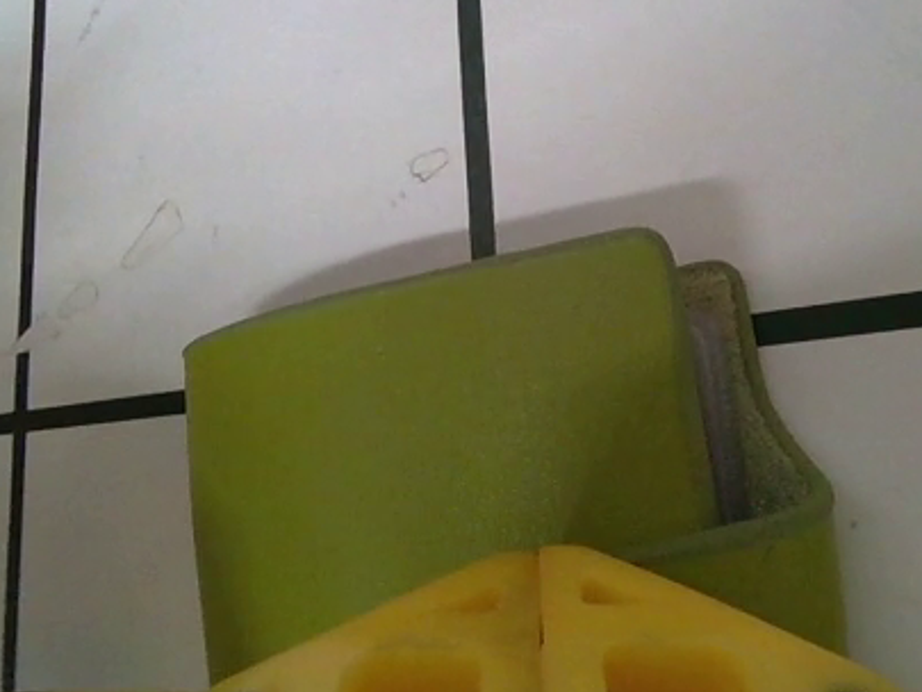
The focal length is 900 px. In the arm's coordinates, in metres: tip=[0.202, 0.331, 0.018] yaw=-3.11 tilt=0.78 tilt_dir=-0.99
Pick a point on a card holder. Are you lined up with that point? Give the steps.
Card holder: at (433, 431)
Where the gripper would land if lowered straight down: (606, 586)
Offset right in the picture ≈ -0.014 m
Offset up in the picture ≈ 0.018 m
Picture right, in the arm's axes = (cos(yaw), sin(yaw)) = (cos(-3.11), sin(-3.11)) = (-1.000, -0.032)
Picture up, in the arm's axes = (-sin(yaw), cos(yaw)) = (0.032, -1.000)
Move = offset right * picture right + offset up * picture up = -0.014 * (-1.000, -0.032) + 0.018 * (0.032, -1.000) = (0.015, -0.018) m
New position = tip + move = (0.202, 0.331) + (0.015, -0.018) = (0.217, 0.313) m
Distance to move = sqrt(0.015^2 + (-0.018)^2) = 0.023 m
Lined up (within 0.02 m)? 0.023 >= 0.02, so no
